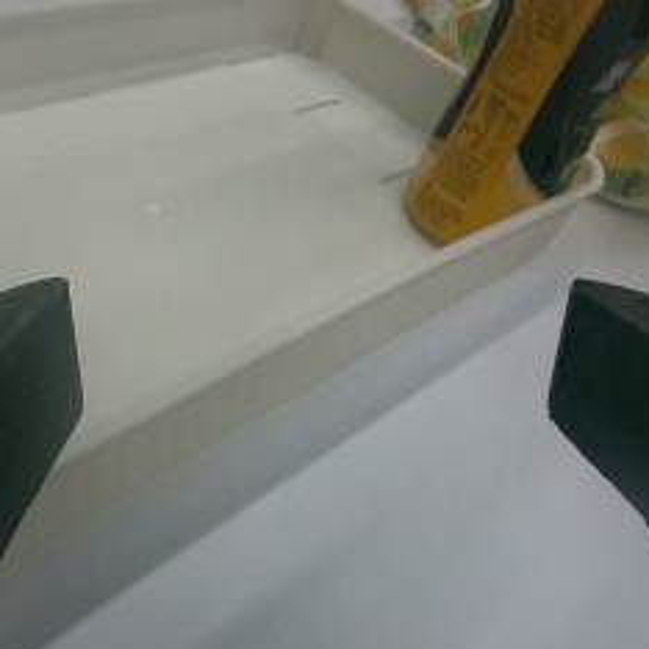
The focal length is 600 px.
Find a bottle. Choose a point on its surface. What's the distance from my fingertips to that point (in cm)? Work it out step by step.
Where the fingertips would meet: pixel (304, 307), depth ~ 10.8 cm
Bottle: pixel (500, 131), depth ~ 21.2 cm
Ahead = object depth - fingertip depth = 21.2 - 10.8 = 10.4 cm
Right of the fingertips ~ 7.4 cm
Down from the fingertips ~ -6.6 cm
Distance = sqrt(ahead**2 + right**2 + down**2) = sqrt(10.4**2 + 7.4**2 + (-6.6)**2) = 14.4 cm
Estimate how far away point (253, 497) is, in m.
0.165
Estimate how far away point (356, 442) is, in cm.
18.3
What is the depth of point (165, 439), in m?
0.152
